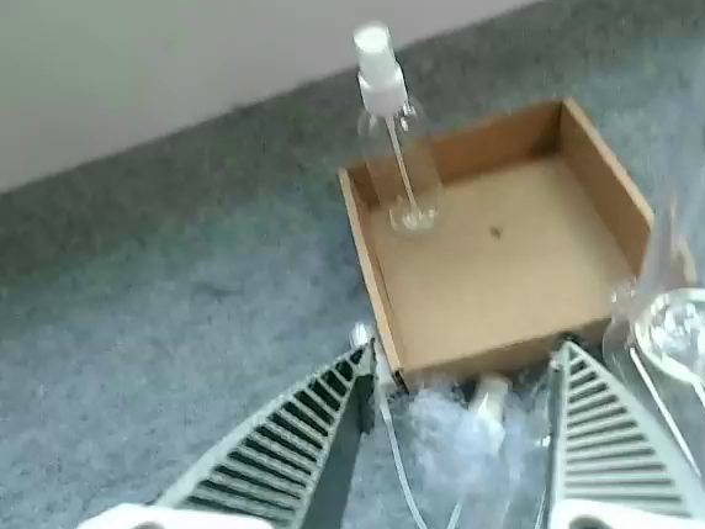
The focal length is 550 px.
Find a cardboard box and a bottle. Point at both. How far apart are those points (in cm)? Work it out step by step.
Cardboard box: pixel (546, 221), depth ≈ 34.7 cm
Bottle: pixel (392, 122), depth ≈ 29.0 cm
Gap across the image ≈ 10.6 cm
Depth gap = 34.7 - 29.0 = 5.7 cm
Straight-line distance = √(gap across the image² + depth gap²) = √(10.6² + 5.7²) = 12.0 cm
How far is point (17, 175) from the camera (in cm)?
47.2
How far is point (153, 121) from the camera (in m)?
0.469
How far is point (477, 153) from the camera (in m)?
0.370
